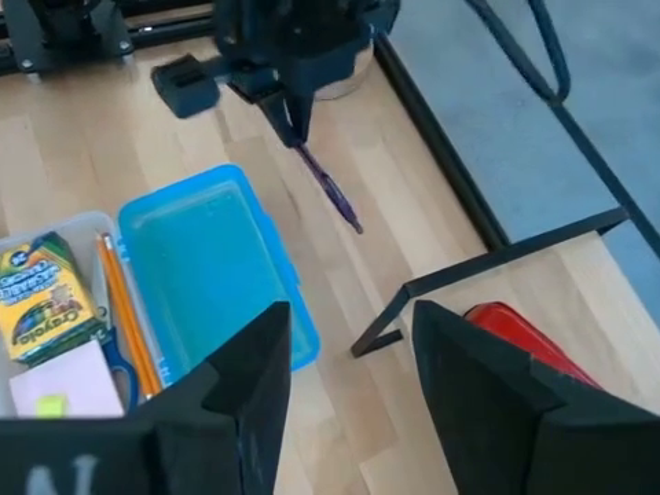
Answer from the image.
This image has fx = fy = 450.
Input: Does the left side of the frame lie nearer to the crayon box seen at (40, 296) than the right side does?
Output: Yes.
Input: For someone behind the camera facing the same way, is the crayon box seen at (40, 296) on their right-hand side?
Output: No.
